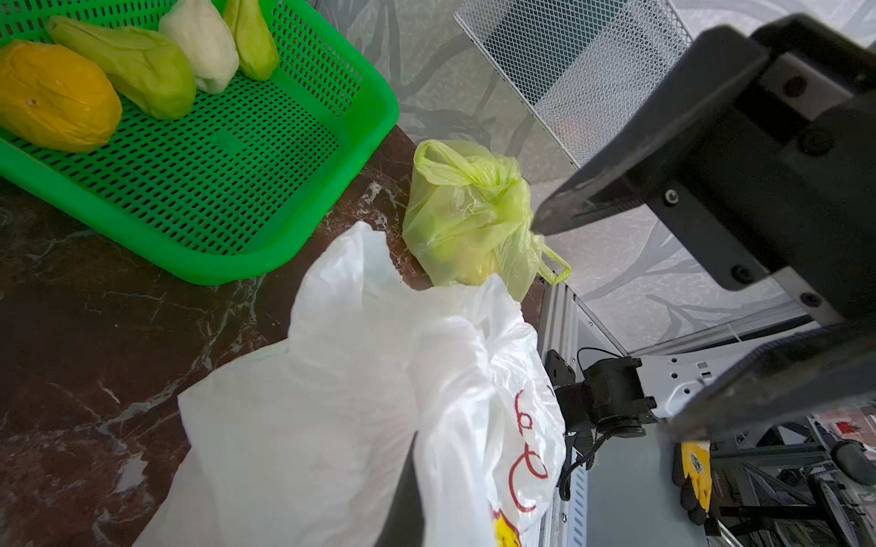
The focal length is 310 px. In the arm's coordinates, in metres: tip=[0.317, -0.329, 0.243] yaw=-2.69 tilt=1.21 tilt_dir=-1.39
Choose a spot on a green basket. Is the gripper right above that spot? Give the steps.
Green basket: at (214, 188)
Going straight down, the gripper lands at: (436, 445)
Error right in the image ≈ -0.130 m
Error up in the image ≈ 0.240 m
Image right, in the arm's axes = (cos(yaw), sin(yaw)) = (cos(-2.69), sin(-2.69)) = (-0.900, -0.436)
Image up, in the arm's axes = (-sin(yaw), cos(yaw)) = (0.436, -0.900)
Move = error right × image right + error up × image up = -0.130 × (-0.900, -0.436) + 0.240 × (0.436, -0.900) = (0.222, -0.159) m
Goal = tip + move = (0.317, -0.329) + (0.222, -0.159) = (0.539, -0.488) m
Distance to move = √(0.222² + (-0.159)²) = 0.273 m
Lined up (within 0.02 m)? 0.273 ≥ 0.02, so no
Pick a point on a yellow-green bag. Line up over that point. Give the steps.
Yellow-green bag: at (466, 234)
Going straight down, the gripper lands at: (436, 445)
Error right in the image ≈ 0.148 m
Error up in the image ≈ 0.274 m
Image right, in the arm's axes = (cos(yaw), sin(yaw)) = (cos(-2.69), sin(-2.69)) = (-0.900, -0.436)
Image up, in the arm's axes = (-sin(yaw), cos(yaw)) = (0.436, -0.900)
Move = error right × image right + error up × image up = 0.148 × (-0.900, -0.436) + 0.274 × (0.436, -0.900) = (-0.014, -0.311) m
Goal = tip + move = (0.317, -0.329) + (-0.014, -0.311) = (0.303, -0.640) m
Distance to move = √((-0.014)² + (-0.311)²) = 0.311 m
Lined up already (within 0.02 m)? 0.311 ≥ 0.02, so no
